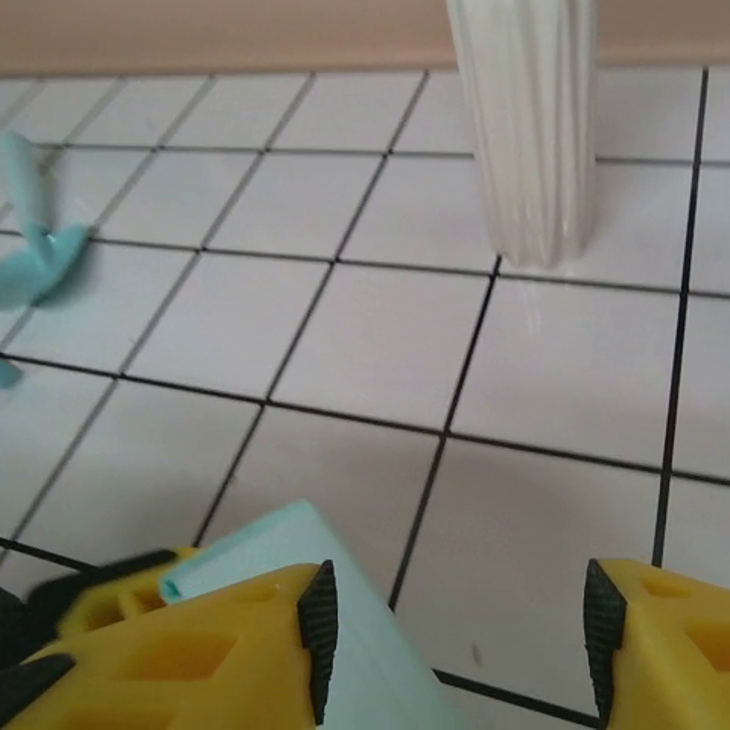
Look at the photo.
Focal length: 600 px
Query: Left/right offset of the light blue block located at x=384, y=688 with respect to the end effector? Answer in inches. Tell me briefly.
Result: Probably 0.6 in to the left.
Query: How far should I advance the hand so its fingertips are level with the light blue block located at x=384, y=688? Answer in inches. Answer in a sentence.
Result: It's 0.8 in.
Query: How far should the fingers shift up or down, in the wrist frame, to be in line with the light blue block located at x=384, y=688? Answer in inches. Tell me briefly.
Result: Just 2.0 in down.
